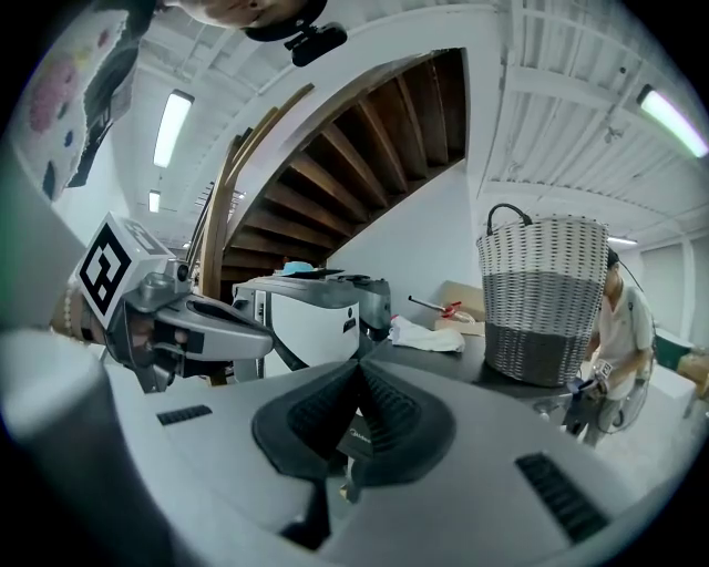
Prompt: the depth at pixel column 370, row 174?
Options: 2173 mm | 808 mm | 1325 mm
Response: 1325 mm

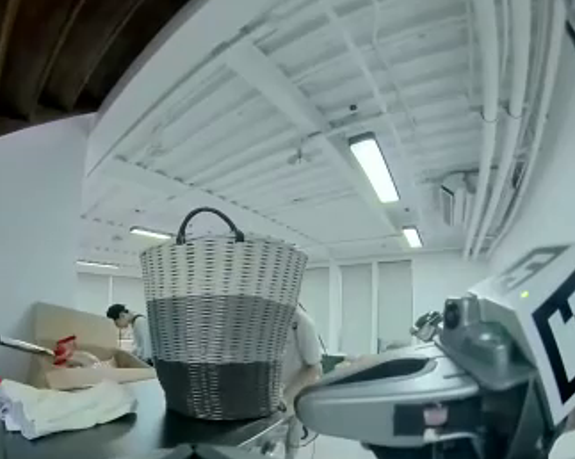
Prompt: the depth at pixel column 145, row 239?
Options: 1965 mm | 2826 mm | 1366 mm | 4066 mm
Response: 4066 mm

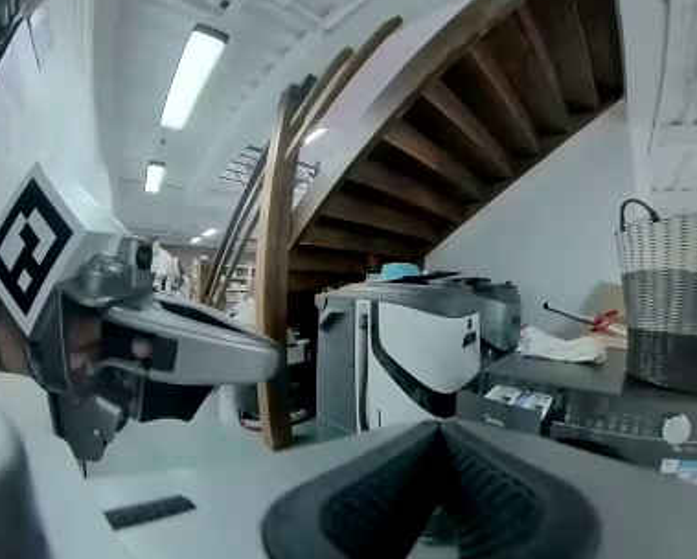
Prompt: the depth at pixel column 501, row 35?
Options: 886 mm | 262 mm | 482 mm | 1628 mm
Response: 886 mm

